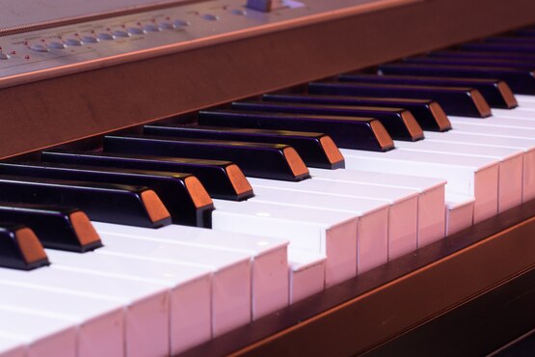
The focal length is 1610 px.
Distance from the white piano key seen at column 228, row 241 to the black piano key seen at column 200, row 168? In cm, please. Return JSON.
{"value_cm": 7.3}
